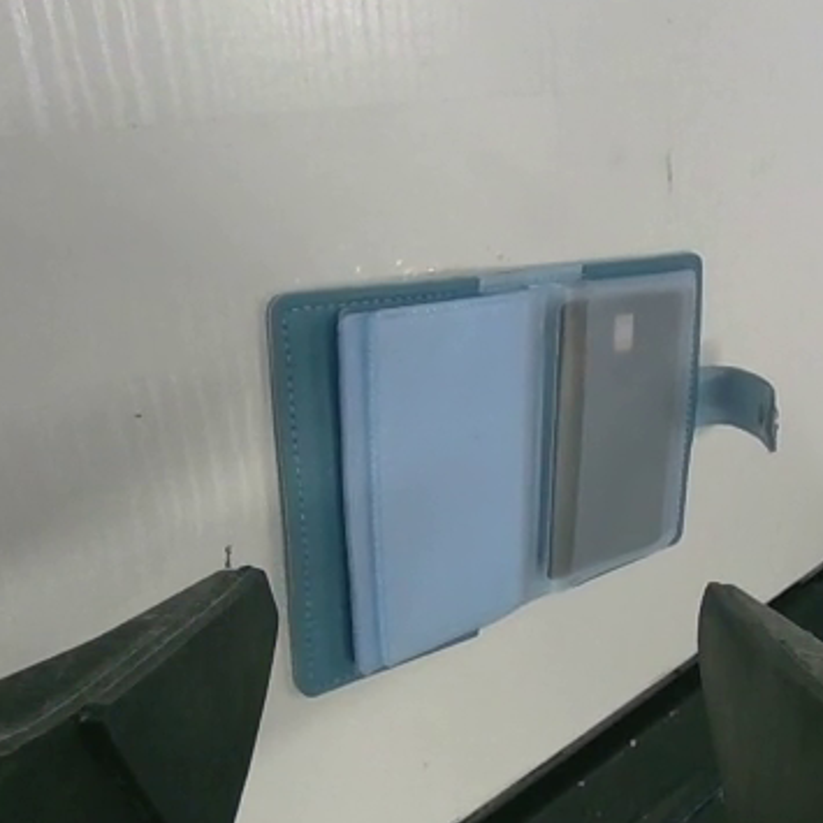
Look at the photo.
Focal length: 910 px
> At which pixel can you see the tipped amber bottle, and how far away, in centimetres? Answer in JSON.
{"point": null, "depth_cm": null}
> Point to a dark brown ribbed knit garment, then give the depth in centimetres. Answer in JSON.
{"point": null, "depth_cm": null}
> Along the gripper's pointing direction, would the card holder at 455,474 lie beyond a 13 cm advance? Answer in JSON.
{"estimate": false}
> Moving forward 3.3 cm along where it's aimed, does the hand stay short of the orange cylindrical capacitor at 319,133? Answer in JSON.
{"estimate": null}
